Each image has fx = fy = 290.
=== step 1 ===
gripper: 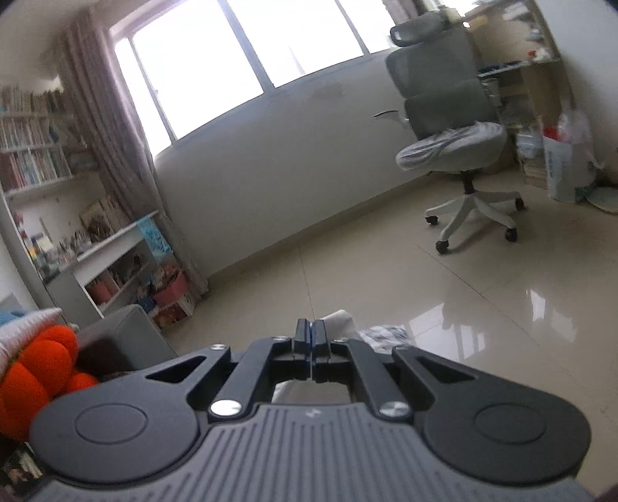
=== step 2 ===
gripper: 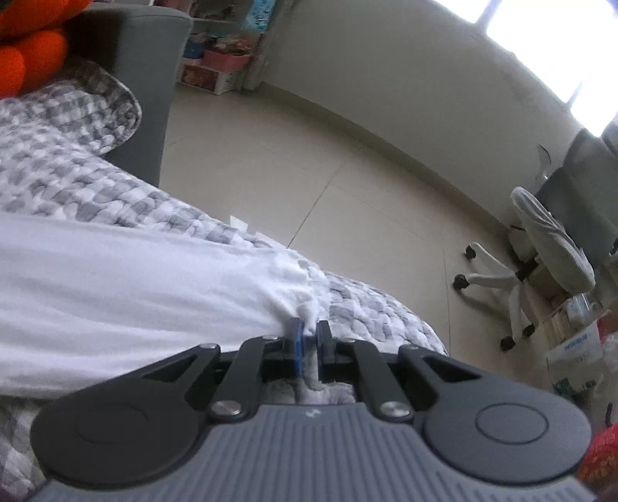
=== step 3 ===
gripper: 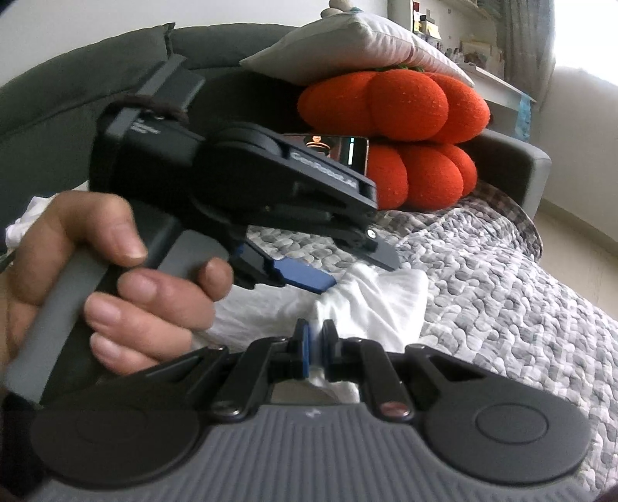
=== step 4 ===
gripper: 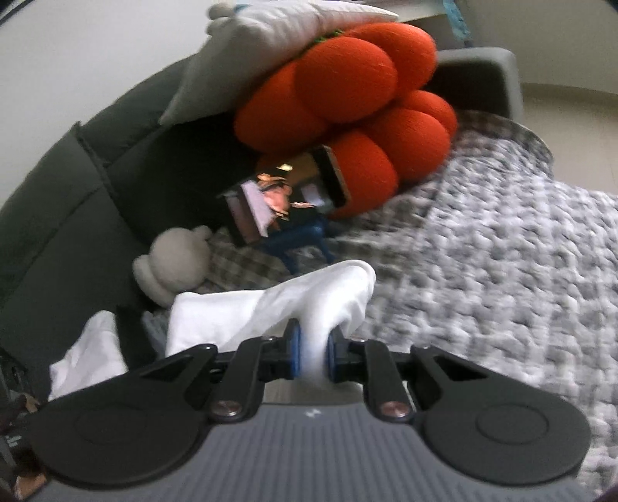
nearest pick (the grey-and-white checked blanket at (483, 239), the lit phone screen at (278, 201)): the grey-and-white checked blanket
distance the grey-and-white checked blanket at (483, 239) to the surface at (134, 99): 0.8 meters
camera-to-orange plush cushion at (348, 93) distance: 0.3 meters
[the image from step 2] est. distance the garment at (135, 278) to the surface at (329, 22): 1.8 meters
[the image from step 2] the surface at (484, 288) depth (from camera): 1.1 meters
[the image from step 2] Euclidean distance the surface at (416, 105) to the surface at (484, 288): 1.1 meters
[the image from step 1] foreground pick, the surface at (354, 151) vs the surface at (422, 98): the surface at (422, 98)
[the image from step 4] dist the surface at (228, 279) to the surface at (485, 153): 0.4 meters
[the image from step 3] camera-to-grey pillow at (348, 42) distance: 0.3 meters
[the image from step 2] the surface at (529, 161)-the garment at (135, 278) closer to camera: the garment at (135, 278)
